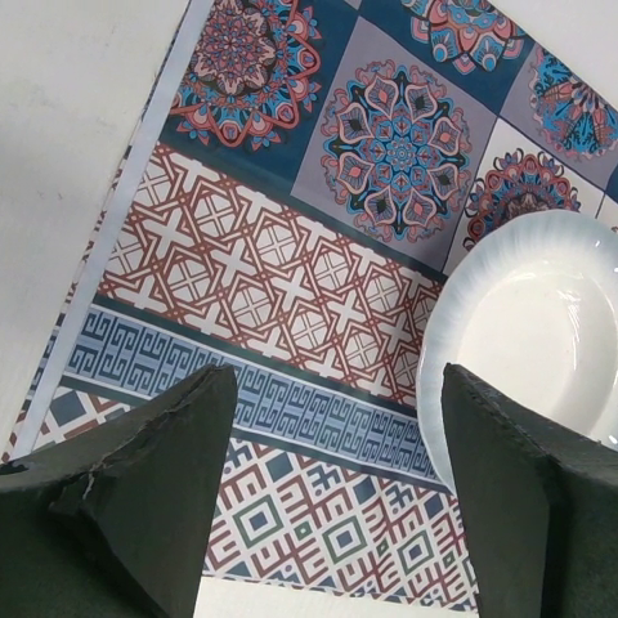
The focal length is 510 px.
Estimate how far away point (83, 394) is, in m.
0.26
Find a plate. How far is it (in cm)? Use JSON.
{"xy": [545, 309], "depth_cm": 36.2}
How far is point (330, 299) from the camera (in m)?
0.31
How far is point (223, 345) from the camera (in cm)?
28.4
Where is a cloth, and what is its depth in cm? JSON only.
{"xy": [348, 140], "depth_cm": 29.9}
